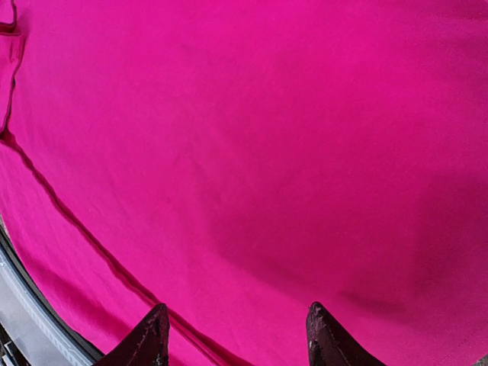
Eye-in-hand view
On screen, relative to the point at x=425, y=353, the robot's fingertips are higher.
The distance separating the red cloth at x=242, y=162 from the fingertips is 6.3 centimetres.
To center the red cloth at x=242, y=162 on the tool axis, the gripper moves 0.2 centimetres to the right and 4.8 centimetres up.
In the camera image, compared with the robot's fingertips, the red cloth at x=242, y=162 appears higher.
